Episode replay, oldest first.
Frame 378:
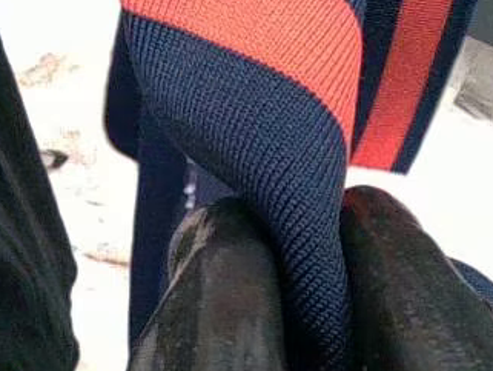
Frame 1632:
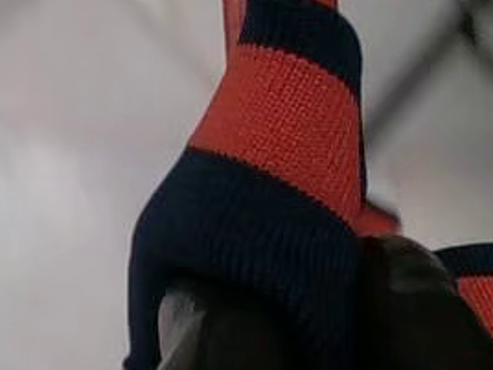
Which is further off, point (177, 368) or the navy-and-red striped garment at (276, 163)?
the navy-and-red striped garment at (276, 163)

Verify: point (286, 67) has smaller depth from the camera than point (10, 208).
yes

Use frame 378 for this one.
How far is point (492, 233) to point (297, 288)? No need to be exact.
~949 millimetres

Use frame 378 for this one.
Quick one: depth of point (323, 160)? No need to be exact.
~75 millimetres

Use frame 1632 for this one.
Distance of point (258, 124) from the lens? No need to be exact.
~86 millimetres

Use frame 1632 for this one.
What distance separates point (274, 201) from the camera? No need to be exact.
~79 millimetres

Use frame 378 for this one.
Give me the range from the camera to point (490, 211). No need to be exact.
~964 millimetres

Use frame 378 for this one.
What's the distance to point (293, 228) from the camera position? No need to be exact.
~70 millimetres

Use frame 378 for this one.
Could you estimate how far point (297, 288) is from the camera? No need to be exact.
~69 millimetres

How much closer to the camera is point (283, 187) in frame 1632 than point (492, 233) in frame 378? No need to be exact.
864 millimetres

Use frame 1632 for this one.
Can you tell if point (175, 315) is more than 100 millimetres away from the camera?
no

